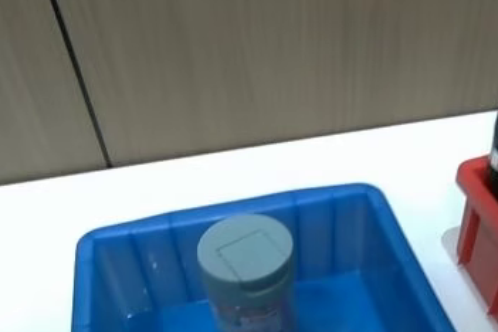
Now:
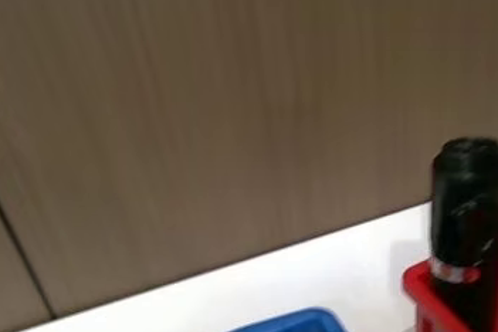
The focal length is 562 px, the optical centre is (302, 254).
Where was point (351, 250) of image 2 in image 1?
[409, 144]
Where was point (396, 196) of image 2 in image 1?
[466, 99]
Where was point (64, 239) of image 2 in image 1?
[127, 86]
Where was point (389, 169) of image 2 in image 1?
[464, 66]
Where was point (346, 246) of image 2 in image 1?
[405, 140]
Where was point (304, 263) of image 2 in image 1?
[359, 150]
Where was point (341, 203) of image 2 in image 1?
[407, 95]
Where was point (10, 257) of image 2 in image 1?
[74, 96]
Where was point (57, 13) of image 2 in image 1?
out of view
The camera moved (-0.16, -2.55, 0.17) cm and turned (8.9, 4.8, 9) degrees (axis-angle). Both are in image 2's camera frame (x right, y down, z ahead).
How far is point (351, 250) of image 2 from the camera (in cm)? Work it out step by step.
In image 1: (409, 144)
Lens distortion: small
Corrected for the turn = (409, 144) rotated by (-8.9, -4.8, -9) degrees = (348, 222)
Parallax in y = 222 - 250 = -28 px
Pixels from centre = 222 - 254 = -32 px
Depth = (focal length · move down - pixels from centre · move ahead) / parallax = (562 · (-2.55) - (-32) · 0.17) / (-28) = (-1433.1 - (-5.44)) / (-28) = -1427.66 / (-28) = 51.0 cm
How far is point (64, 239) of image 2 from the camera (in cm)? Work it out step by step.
In image 1: (127, 86)
Lens distortion: small
Corrected for the turn = (127, 86) rotated by (-8.9, -4.8, -9) degrees = (62, 206)
Parallax in y = 206 - 239 = -33 px
Pixels from centre = 206 - 254 = -48 px
Depth = (focal length · move down - pixels from centre · move ahead) / parallax = (562 · (-2.55) - (-48) · 0.17) / (-33) = (-1433.1 - (-8.16)) / (-33) = -1424.94 / (-33) = 43.2 cm
